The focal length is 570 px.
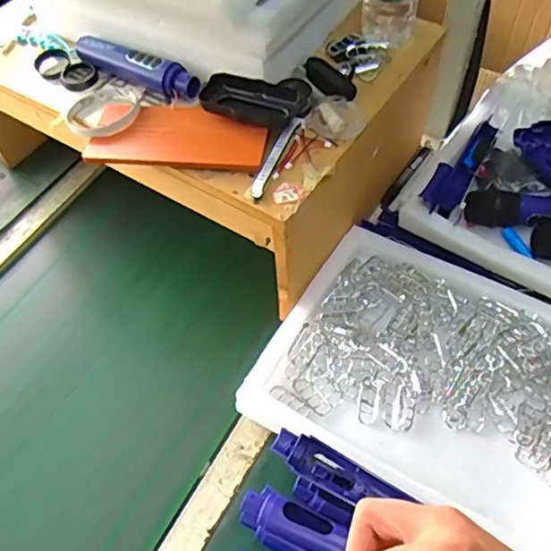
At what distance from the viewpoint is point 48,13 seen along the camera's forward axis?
2.451ft

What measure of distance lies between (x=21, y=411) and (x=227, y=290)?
30.4cm

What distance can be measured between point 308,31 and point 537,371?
47.2 cm

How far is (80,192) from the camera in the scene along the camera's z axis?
0.886 m

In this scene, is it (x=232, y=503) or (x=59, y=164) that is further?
(x=59, y=164)

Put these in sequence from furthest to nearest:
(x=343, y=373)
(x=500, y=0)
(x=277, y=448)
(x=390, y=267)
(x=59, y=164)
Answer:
(x=500, y=0) > (x=59, y=164) > (x=390, y=267) > (x=343, y=373) > (x=277, y=448)

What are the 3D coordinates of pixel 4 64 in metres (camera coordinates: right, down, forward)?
(-0.351, -0.272, 0.741)

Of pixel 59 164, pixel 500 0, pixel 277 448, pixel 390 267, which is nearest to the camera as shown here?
pixel 277 448

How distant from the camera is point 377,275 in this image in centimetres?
73.0

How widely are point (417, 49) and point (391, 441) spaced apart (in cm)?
47.6

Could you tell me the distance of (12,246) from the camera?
0.831m

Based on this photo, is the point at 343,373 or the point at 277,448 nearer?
the point at 277,448

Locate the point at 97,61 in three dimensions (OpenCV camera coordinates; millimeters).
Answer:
(-218, -263, 703)

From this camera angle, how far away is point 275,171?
602mm

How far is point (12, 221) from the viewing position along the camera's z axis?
85.9 centimetres

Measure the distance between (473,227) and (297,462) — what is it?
0.366m

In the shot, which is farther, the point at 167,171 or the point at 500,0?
the point at 500,0

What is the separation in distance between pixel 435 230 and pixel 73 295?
485 millimetres

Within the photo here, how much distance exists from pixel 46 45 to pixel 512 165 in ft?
2.088

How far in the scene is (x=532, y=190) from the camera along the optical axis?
0.729 metres

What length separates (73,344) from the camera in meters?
0.738

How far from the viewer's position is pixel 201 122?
636 mm

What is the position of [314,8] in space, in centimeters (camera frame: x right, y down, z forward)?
(4.5, -30.7, 65.8)
